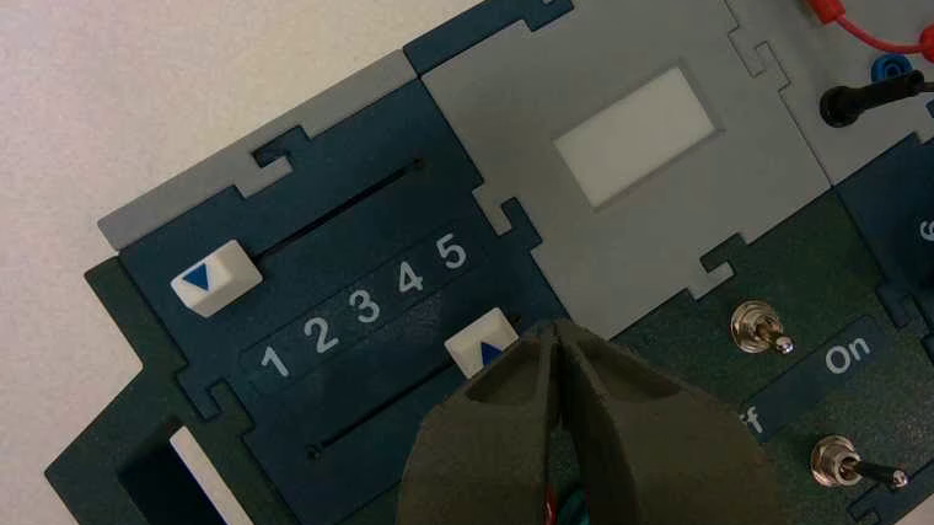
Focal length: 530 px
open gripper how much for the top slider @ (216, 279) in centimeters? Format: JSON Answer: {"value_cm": 1.3}
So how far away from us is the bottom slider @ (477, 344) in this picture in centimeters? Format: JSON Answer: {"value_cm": 14.7}
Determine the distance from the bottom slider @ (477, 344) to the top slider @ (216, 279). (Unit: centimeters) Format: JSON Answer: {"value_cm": 6.9}
